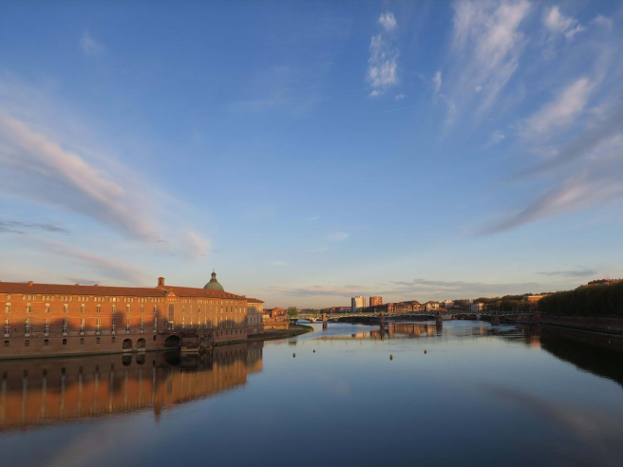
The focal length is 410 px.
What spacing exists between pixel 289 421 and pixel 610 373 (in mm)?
54395

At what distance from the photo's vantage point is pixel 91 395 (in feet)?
172

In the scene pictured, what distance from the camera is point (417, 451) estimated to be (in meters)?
33.1

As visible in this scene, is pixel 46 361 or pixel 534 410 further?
pixel 46 361

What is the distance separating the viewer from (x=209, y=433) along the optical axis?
124ft

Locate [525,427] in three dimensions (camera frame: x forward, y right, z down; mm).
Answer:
(38751, 20068, 18225)

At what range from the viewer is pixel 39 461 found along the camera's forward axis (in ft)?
102

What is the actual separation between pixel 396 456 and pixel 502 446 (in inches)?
364

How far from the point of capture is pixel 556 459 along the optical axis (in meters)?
30.8

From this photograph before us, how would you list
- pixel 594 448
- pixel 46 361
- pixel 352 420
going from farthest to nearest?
pixel 46 361, pixel 352 420, pixel 594 448

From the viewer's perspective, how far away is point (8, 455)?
3230cm

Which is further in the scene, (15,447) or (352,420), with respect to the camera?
(352,420)

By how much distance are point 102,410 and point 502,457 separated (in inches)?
1595

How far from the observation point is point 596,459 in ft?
100

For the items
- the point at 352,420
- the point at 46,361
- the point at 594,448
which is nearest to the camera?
the point at 594,448

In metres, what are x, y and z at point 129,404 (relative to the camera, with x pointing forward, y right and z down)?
(48.13, -21.35, 20.14)

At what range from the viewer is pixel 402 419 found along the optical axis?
4191cm

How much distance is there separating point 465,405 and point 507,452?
14.9 metres

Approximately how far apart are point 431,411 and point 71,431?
36.2 metres

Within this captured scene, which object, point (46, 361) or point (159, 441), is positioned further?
point (46, 361)

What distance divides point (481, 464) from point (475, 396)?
2346 cm

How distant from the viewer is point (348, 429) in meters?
38.9

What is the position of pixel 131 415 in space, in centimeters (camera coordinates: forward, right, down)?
(4386, -1925, 1947)
